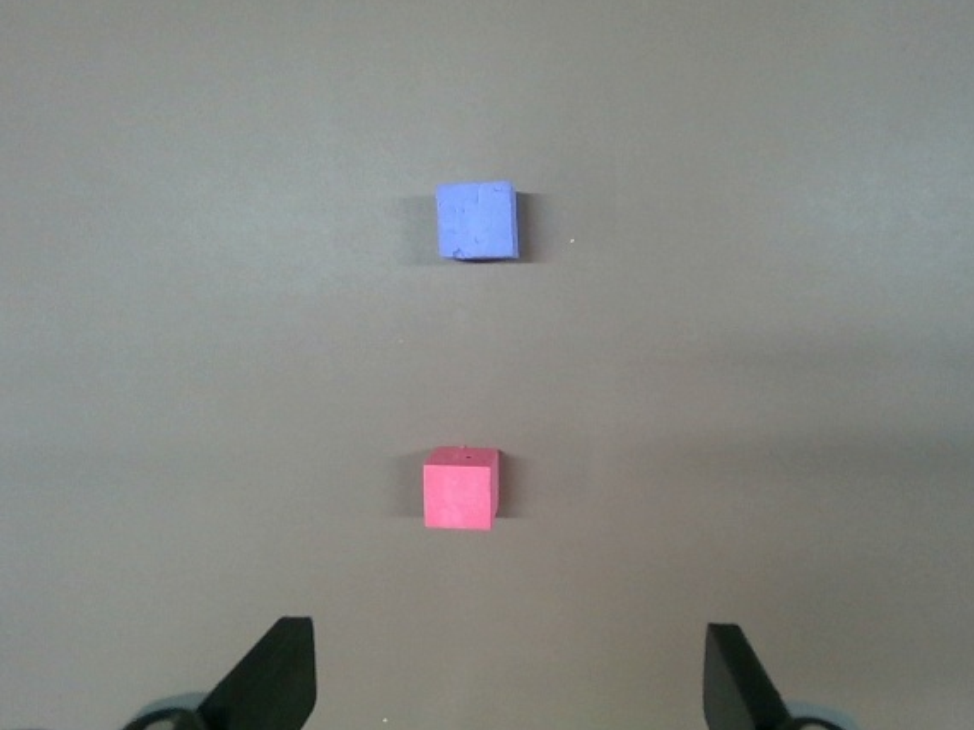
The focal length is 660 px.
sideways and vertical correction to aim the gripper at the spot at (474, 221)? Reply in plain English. Translate 0.055 metres to the left and 0.184 metres up.
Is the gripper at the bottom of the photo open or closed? Open
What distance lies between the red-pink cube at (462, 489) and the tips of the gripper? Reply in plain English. About 0.427 metres.
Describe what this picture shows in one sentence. A blue cube and a pink cube sit apart on a plain grey-brown surface, with two dark gripper fingers at the bottom edge.
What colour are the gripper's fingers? Black
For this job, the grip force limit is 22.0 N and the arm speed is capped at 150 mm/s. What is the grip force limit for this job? 22.0 N
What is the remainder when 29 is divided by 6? 5
